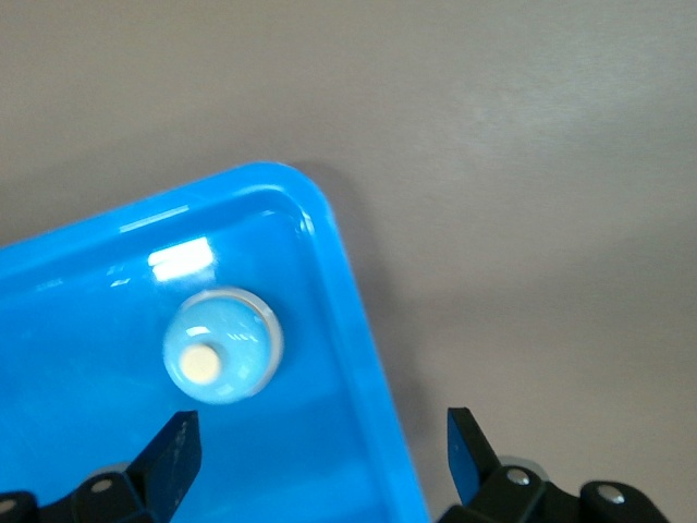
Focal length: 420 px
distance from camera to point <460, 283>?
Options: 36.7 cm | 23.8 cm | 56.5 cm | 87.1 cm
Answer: 23.8 cm
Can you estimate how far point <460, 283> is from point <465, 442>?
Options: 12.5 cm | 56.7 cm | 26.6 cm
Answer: 12.5 cm
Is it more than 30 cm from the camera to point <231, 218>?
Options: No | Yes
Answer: No
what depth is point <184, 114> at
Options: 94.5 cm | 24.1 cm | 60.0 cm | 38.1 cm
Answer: 24.1 cm
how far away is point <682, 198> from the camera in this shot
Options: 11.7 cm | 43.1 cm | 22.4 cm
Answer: 22.4 cm
